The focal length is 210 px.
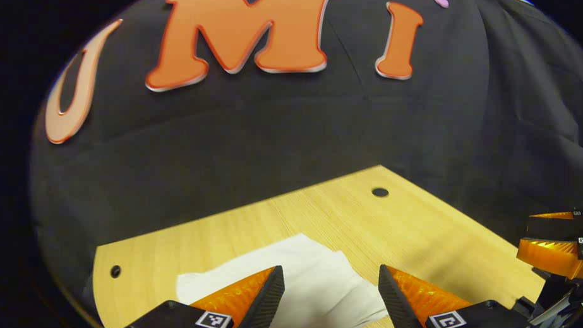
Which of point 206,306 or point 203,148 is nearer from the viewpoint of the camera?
point 206,306

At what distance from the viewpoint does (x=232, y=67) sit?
364mm

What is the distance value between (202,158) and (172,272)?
312 mm

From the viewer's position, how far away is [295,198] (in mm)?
595

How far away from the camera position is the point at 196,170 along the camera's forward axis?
45.4 cm

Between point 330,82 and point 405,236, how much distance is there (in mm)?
474

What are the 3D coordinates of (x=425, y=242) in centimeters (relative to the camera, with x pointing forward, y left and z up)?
(36.4, -31.0, -20.9)

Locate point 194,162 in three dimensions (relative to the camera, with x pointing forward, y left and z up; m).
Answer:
(0.442, 0.231, 0.010)

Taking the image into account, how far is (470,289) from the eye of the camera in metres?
0.205

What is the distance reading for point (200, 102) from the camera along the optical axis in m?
0.378

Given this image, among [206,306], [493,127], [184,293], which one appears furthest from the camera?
[493,127]

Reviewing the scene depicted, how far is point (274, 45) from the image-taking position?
1.193 ft

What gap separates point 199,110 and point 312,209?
0.404 meters

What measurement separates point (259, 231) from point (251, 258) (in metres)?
0.093

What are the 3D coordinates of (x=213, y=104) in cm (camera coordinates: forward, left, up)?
(39.4, 17.1, 14.4)

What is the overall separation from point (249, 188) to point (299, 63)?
0.384 meters

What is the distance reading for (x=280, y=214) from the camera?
1.759ft

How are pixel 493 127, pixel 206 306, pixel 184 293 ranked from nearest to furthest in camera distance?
pixel 206 306
pixel 184 293
pixel 493 127

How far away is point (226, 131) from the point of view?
441 millimetres

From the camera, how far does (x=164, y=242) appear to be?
0.442 meters

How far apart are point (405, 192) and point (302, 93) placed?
461mm

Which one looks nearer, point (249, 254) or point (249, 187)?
point (249, 254)

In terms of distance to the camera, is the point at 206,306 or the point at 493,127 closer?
the point at 206,306
